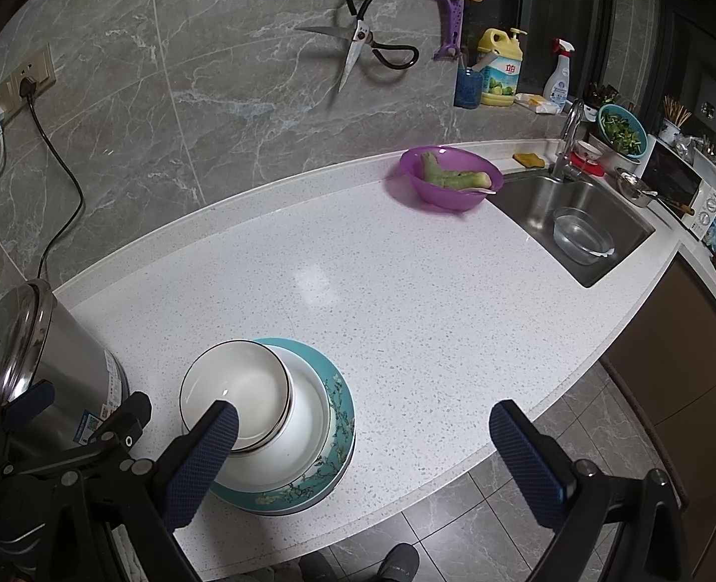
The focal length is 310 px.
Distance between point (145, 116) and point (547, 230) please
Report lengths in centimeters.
about 91.8 centimeters
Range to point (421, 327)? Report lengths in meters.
about 0.409 meters
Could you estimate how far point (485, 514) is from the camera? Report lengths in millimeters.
about 803 millimeters
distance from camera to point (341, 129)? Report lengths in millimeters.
about 547 millimeters
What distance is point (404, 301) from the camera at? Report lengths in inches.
about 17.3 inches
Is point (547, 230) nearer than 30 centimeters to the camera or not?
no
